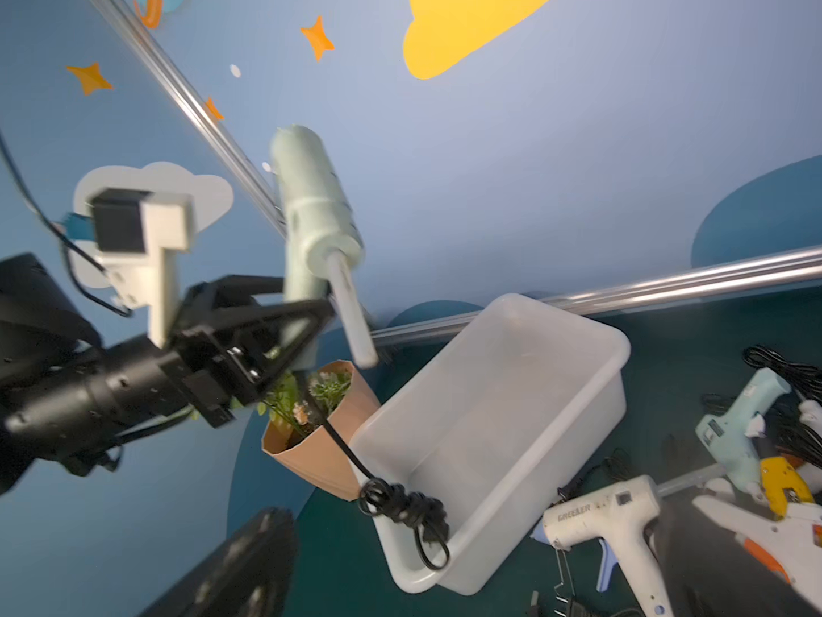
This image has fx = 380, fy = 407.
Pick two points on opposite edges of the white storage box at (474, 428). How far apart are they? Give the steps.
Real size: about 29.8 cm
Edges: (413, 377), (554, 497)
Size in pixels = sqrt((554 - 413)^2 + (497 - 377)^2) = 185 px
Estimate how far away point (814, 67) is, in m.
0.411
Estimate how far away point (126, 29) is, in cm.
66.9
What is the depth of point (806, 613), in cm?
6.1
